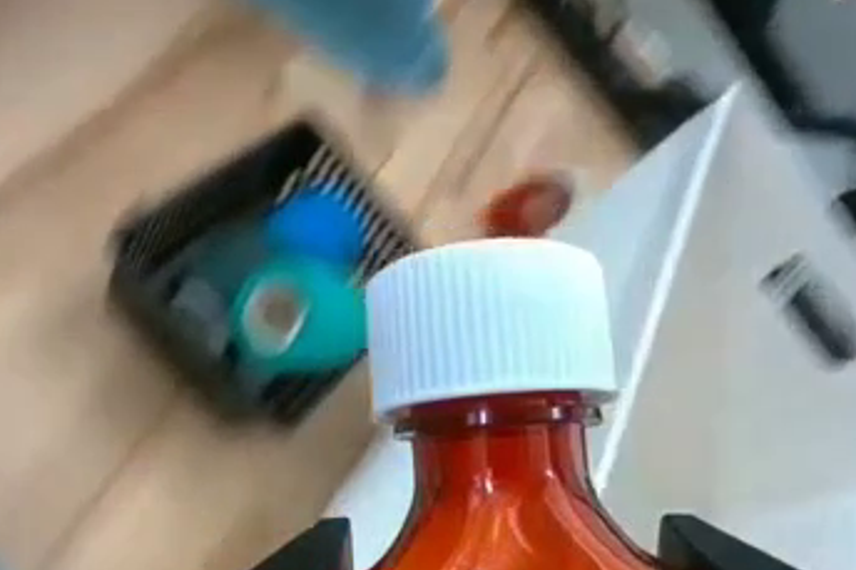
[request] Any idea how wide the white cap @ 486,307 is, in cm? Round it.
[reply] Close to 2 cm.
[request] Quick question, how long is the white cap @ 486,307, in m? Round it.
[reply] close to 0.03 m
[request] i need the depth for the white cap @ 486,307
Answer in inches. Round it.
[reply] 3 in or so.
